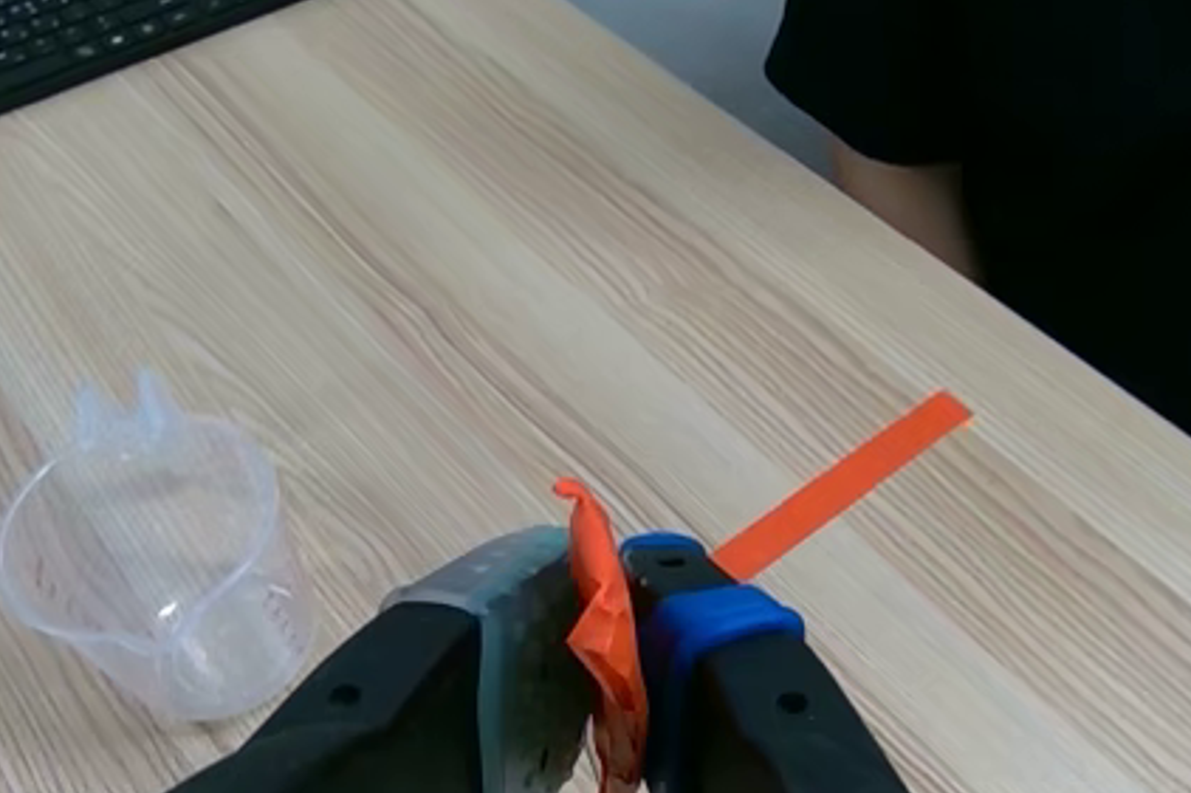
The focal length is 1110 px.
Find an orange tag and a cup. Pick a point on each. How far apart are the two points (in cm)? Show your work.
Orange tag: pixel (602, 633), depth ≈ 11.0 cm
Cup: pixel (156, 551), depth ≈ 46.9 cm
Offset across the image ≈ 22.6 cm
Depth offset = 46.9 − 11.0 = 35.9 cm
Distance = √(offset across the image² + depth offset²) = √(22.6² + 35.9²) = 42.4 cm
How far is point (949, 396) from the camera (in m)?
0.516
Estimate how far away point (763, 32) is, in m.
0.925
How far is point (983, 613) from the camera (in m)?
0.451
